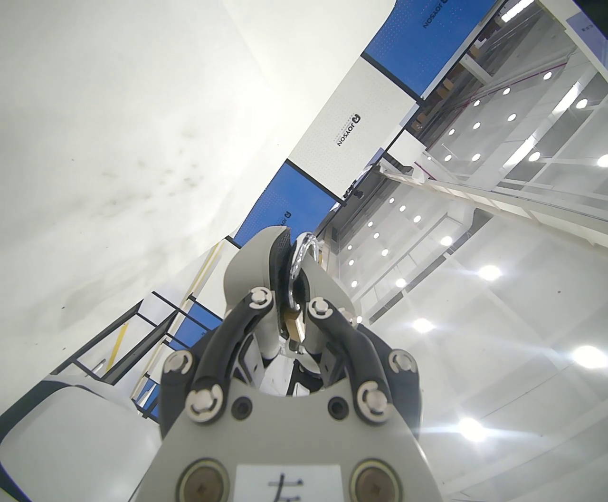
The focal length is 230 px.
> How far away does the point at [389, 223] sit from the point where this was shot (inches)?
Roughly 386.6 in.
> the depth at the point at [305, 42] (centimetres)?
Roughly 21.1 cm from the viewpoint.
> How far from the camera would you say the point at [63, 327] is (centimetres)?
I'd estimate 19.5 cm.
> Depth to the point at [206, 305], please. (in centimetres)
The point at [206, 305] sits about 428.5 cm away.
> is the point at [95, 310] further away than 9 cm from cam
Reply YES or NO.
YES.
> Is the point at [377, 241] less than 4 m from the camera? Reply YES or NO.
NO.
